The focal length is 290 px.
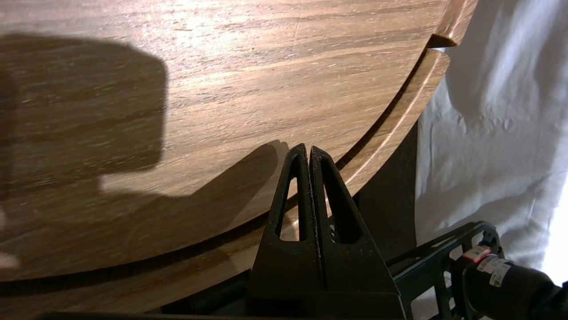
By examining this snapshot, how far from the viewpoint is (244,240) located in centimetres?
14.2

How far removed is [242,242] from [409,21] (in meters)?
0.143

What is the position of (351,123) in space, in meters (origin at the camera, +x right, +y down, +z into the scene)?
(0.036, -0.021, 0.151)

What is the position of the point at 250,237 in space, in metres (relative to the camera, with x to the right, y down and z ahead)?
(-0.016, 0.037, 0.142)

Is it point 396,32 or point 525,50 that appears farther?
point 525,50

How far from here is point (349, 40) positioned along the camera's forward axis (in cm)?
13.4

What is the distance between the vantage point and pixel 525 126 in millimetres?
453

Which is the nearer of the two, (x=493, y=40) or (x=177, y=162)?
(x=177, y=162)

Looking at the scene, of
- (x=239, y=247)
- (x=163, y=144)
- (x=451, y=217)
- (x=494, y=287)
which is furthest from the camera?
(x=451, y=217)

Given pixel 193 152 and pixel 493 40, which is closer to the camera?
pixel 193 152

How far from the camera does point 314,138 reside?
144mm

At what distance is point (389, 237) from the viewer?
705 millimetres

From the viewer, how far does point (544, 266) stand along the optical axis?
49.9 centimetres

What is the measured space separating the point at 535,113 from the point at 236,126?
1.723 feet

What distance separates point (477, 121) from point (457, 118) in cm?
3.1

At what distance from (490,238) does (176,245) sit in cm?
51.2

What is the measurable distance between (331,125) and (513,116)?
18.43 inches

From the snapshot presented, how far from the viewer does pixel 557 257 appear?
1.600 feet

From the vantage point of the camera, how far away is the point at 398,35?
14.9 cm

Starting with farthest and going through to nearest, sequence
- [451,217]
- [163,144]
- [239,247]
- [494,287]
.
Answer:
[451,217] > [494,287] > [239,247] > [163,144]

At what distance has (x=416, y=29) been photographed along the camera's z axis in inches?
6.06

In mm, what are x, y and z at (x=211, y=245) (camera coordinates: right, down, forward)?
(-34, 40, 137)

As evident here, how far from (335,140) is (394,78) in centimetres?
4.7
